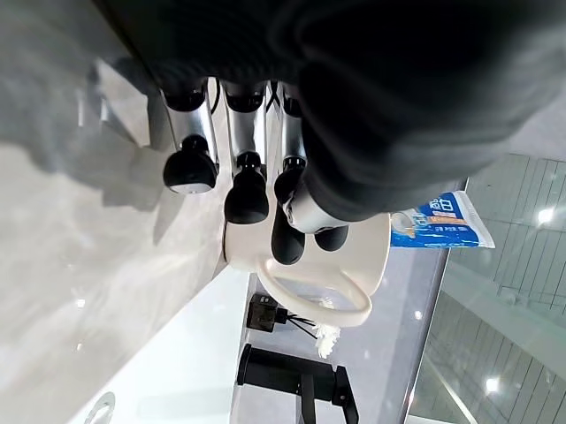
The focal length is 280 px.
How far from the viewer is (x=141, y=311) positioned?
0.411ft

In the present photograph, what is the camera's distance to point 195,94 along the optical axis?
112 millimetres

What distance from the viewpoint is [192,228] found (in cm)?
16.4

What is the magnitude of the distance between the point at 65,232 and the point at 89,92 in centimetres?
3.9

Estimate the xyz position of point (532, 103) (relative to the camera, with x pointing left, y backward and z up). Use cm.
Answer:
(-4.0, -4.5, 2.0)

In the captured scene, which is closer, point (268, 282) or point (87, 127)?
point (87, 127)

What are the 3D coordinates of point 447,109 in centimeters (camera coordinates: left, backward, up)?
(-2.5, -4.4, 1.9)

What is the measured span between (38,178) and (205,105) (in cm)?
7.1

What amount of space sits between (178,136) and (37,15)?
6.5 centimetres

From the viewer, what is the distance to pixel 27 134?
2.40 inches

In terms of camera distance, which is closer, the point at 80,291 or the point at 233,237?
the point at 80,291

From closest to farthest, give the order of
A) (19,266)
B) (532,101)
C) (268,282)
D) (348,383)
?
(532,101)
(19,266)
(268,282)
(348,383)

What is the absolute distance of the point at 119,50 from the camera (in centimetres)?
8.4

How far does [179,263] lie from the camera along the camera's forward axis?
6.10 inches

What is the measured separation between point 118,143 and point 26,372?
0.227ft

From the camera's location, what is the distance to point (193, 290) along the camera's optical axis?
0.617 feet

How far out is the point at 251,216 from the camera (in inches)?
5.76

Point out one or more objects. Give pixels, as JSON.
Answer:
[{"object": "tube", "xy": [441, 224]}, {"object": "cup", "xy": [372, 256]}]
